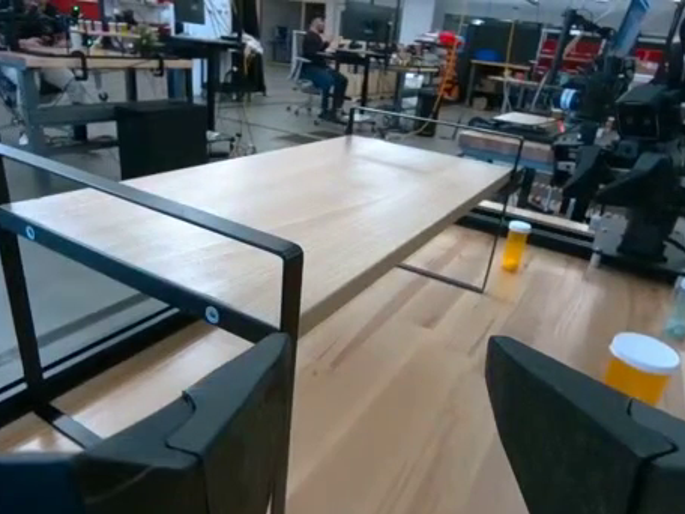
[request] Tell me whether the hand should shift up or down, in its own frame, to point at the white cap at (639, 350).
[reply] down
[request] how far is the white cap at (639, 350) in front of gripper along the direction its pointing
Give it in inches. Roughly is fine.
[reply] roughly 9 in
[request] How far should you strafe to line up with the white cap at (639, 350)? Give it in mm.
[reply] 200 mm to the right
